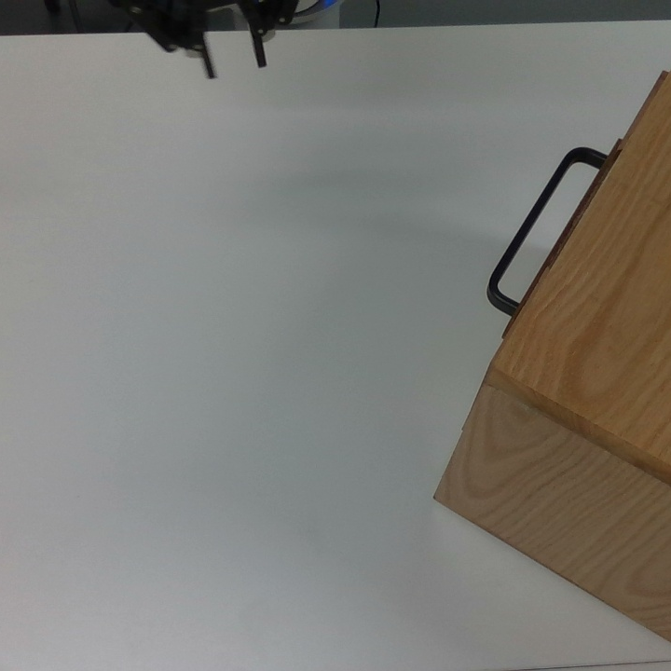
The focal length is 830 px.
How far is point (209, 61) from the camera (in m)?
0.66
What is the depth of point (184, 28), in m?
0.64
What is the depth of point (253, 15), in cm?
61.9
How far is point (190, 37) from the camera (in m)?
0.63
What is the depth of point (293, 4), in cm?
62.6
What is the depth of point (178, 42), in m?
0.63
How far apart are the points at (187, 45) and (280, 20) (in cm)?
7.5
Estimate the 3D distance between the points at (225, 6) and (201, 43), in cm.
3.9
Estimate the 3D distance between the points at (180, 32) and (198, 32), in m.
0.02
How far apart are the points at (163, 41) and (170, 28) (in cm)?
1.5
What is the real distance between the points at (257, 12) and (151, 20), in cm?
7.8
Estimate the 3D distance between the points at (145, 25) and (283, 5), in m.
0.10
